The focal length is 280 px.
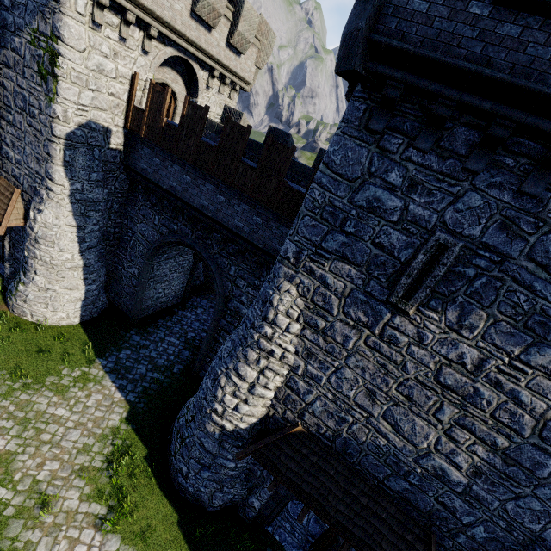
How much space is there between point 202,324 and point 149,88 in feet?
43.3

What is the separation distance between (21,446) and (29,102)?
12746mm

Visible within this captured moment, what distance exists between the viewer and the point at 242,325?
8.70 meters

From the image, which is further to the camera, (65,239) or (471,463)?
(65,239)

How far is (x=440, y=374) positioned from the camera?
6344mm

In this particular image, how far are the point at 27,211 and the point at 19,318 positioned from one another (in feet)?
17.3

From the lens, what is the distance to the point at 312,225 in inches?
271

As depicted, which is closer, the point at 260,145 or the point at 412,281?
the point at 412,281

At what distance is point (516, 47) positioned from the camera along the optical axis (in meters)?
4.30

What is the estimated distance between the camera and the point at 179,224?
1312cm

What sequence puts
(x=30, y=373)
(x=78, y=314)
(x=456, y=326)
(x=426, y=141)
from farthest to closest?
(x=78, y=314)
(x=30, y=373)
(x=456, y=326)
(x=426, y=141)

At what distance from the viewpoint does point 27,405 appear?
34.8 ft

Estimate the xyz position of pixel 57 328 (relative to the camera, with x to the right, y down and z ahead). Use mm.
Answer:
(-11023, 2674, 13914)

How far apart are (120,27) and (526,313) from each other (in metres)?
15.4

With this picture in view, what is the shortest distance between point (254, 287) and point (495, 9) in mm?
10050

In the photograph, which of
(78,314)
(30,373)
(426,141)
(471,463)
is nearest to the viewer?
(426,141)

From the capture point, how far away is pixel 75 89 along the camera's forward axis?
10.1 metres

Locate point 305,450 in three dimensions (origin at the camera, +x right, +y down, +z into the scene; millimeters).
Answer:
(877, 5172, 8133)

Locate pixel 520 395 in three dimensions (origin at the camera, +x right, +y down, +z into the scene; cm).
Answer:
(511, 250, 574)

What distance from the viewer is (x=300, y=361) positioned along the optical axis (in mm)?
7938

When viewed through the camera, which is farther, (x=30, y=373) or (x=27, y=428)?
(x=30, y=373)

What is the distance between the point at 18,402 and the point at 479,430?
49.9ft

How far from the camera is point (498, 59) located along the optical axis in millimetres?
4410
